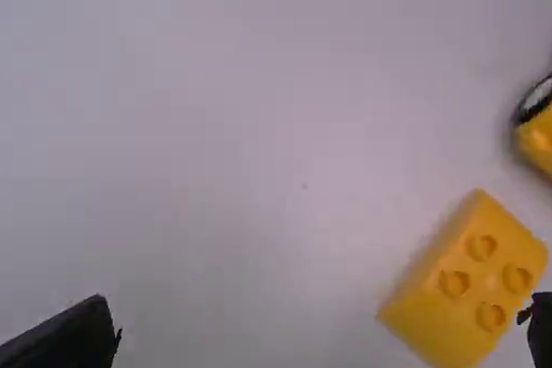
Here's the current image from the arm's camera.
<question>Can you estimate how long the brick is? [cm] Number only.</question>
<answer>6.0</answer>
